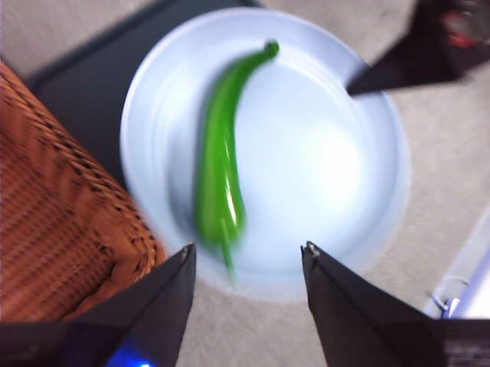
Which side border of the image, left or right, has less space between it and the plate at (324, 160)? Right.
If you stood in front of the camera, facing it, which way, right or left, would you turn your head to look straight at the plate at (324, 160)? Left.
